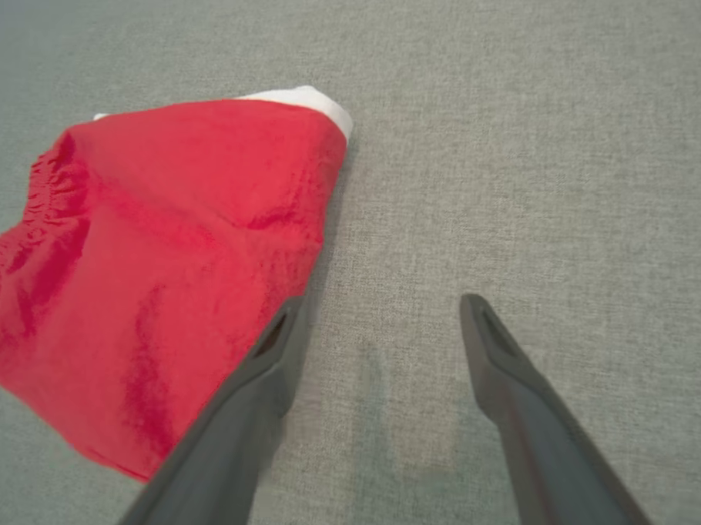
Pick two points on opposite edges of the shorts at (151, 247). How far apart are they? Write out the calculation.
True size ≈ 17.3 cm
Edges: (24, 402), (281, 90)
Size in pixels = √((281 - 24)² + (402 - 90)²) = 404 px
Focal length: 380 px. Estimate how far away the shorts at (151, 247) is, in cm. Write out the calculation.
Depth = focal length · true size / size in pixels = 380 · 17.3 / 404 = 16.3 cm
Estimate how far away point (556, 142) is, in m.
0.171
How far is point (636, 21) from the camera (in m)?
0.182
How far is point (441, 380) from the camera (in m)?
0.158
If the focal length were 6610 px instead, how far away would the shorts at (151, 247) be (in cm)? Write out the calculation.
Depth = focal length · true size / size in pixels = 6610 · 17.3 / 404 = 283.1 cm
